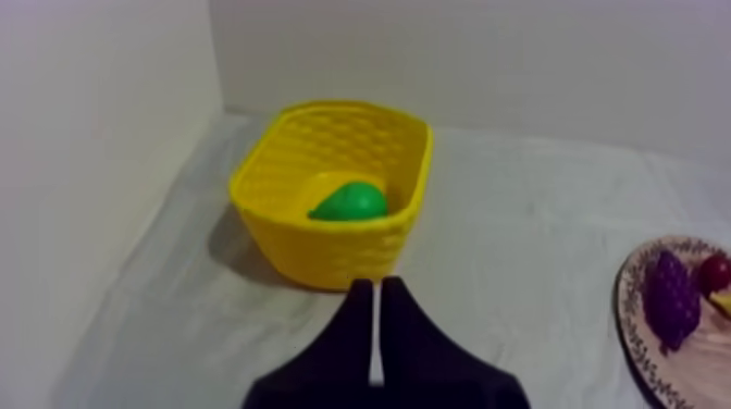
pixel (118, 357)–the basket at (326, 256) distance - 0.254 m
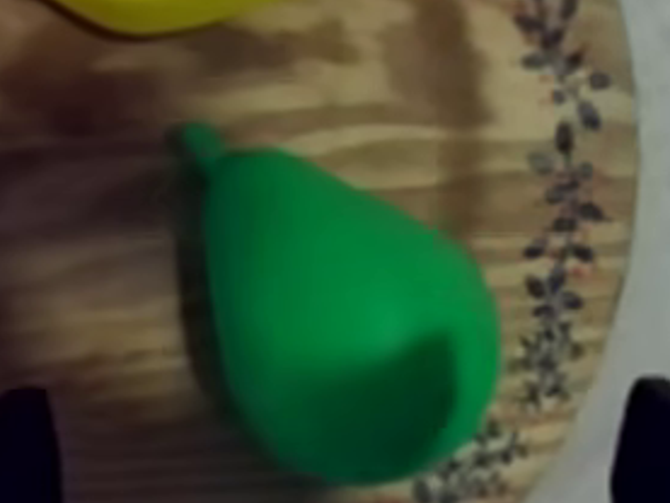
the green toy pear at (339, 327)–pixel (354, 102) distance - 0.080 m
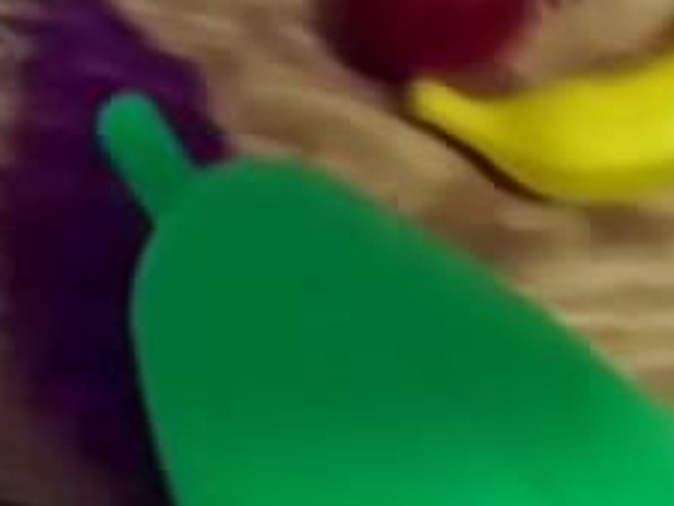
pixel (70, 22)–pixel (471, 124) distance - 0.113 m
